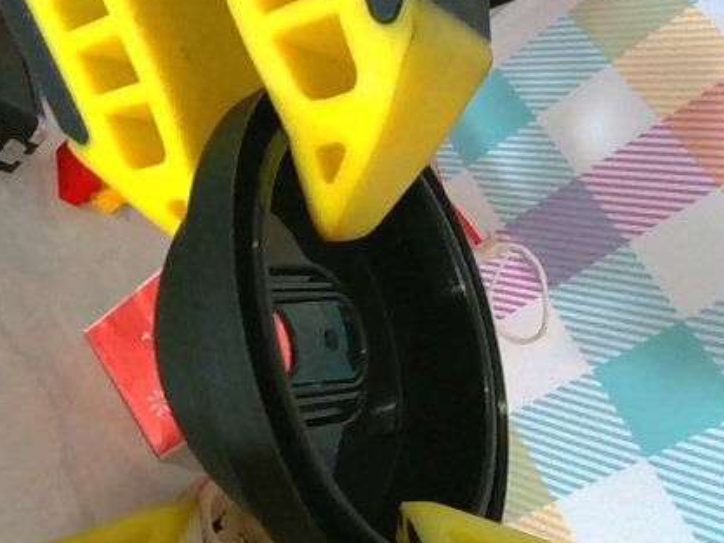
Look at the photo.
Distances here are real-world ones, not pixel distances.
How far is the spot at pixel <139, 82> located from the spot at pixel <509, 294>? Roughly 25 inches in a straight line.
How far is the spot at pixel <622, 58> located from the spot at pixel <441, 354>? Roughly 26 inches in a straight line.
How far is the spot at pixel <526, 269> located from the spot at pixel <407, 224>? Roughly 23 inches in a straight line.
I want to know how far the spot at pixel <526, 269> is from the camera. 28 inches, roughly.
Can you tell if the spot at pixel <139, 82> is more than 8 inches away from the camera? (yes/no) No
Quick one: depth of the spot at pixel <509, 294>? It's about 28 inches away.
Could you estimate how far the spot at pixel <622, 58> is from the camera? That's 28 inches.
